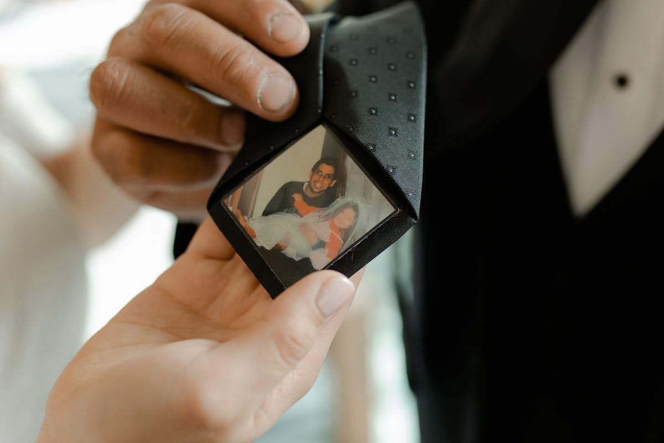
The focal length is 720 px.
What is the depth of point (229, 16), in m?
0.28
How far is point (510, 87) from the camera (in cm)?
31.1
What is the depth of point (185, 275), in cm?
27.3
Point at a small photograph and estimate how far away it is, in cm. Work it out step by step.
Position in the image: (308, 206)
Edge pixels: (248, 235), (369, 176)
Span in pixels = √((369 − 248)² + (235 − 176)²) = 135 px
Real span ≈ 4.7 cm
Distance from the camera = focal length × real span ÷ span in pixels = 720 × 4.7 ÷ 135 = 25.1 cm
